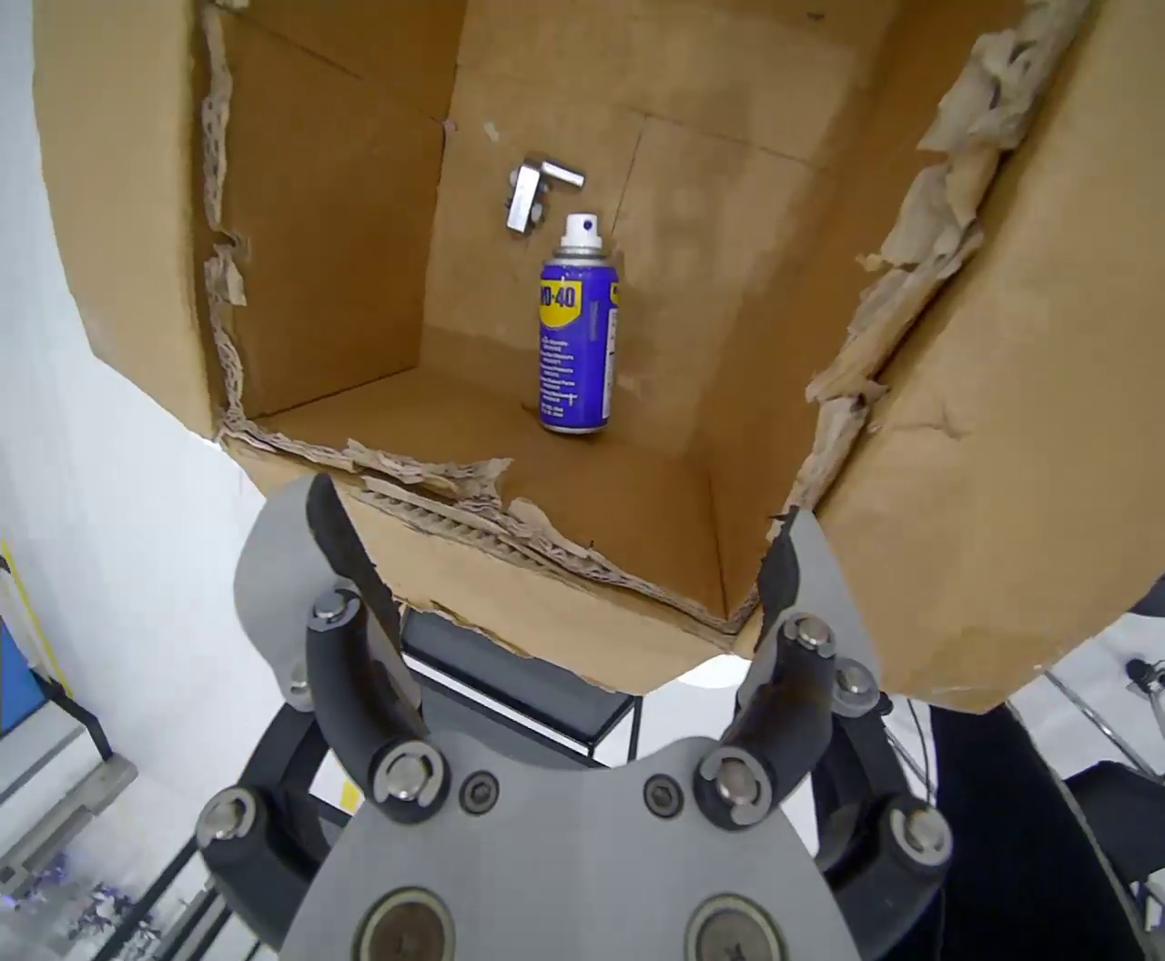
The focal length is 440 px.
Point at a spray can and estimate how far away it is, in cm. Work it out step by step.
Location: (580, 281)
Endpoints: (576, 433), (580, 213)
Apparent span = sqrt((580 - 576)^2 + (433 - 213)^2) = 220 px
Physical span ≈ 11.7 cm
Depth = focal length * physical span / apparent span = 440 * 11.7 / 220 = 23.4 cm
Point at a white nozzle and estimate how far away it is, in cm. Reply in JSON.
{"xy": [580, 225], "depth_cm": 22.6}
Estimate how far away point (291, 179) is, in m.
0.170
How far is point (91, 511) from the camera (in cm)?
165.7
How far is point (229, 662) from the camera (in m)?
1.875
